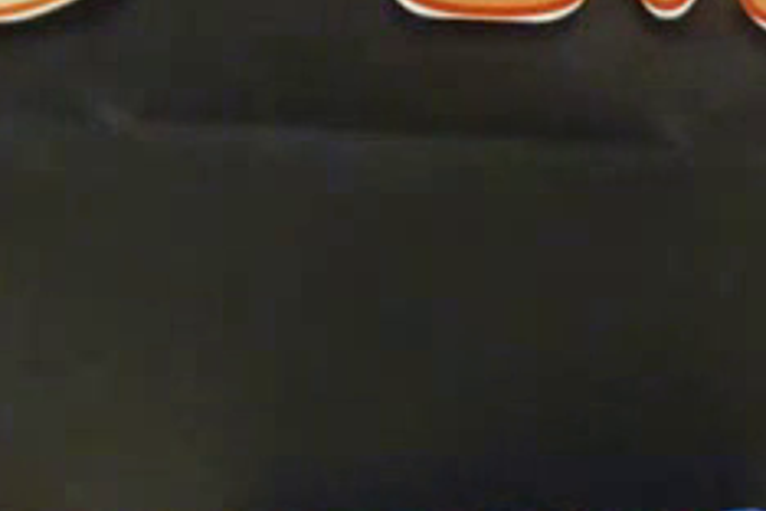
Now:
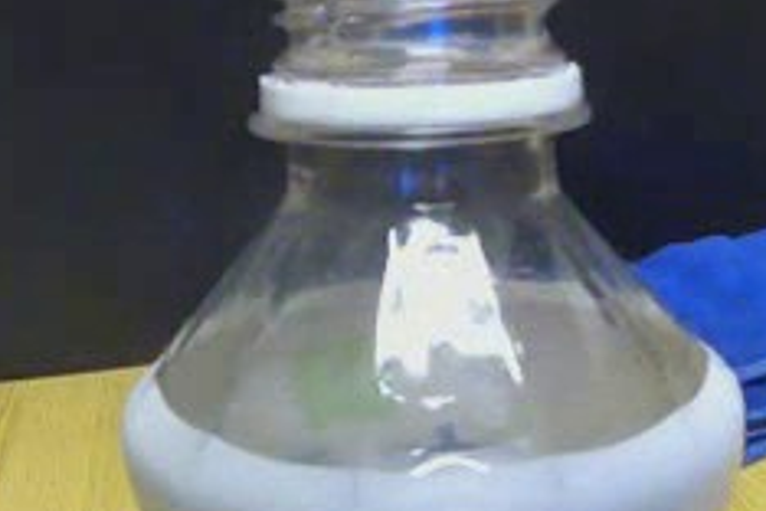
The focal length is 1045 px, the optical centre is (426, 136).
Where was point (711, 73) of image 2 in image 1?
[657, 381]
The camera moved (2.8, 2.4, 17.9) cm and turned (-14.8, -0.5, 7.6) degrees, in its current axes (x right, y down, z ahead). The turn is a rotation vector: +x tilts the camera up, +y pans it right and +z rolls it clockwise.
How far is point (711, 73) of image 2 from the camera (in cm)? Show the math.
Same point in image 1: (657, 381)
Lens distortion: too large to triangulate
Depth ~ 53.8 cm
